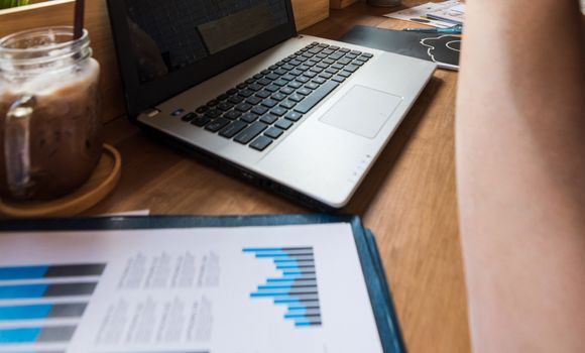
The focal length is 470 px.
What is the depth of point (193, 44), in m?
0.592
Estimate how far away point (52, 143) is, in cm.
42.5
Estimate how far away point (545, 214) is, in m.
0.361
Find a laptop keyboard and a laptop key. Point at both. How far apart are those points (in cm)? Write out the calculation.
Laptop keyboard: pixel (278, 95), depth ≈ 58.1 cm
Laptop key: pixel (316, 97), depth ≈ 58.0 cm
Gap across the image ≈ 4.6 cm
Depth gap = 58.1 − 58.0 = 0.1 cm
Total distance = √(gap across the image² + depth gap²) = √(4.6² + 0.1²) = 4.6 cm
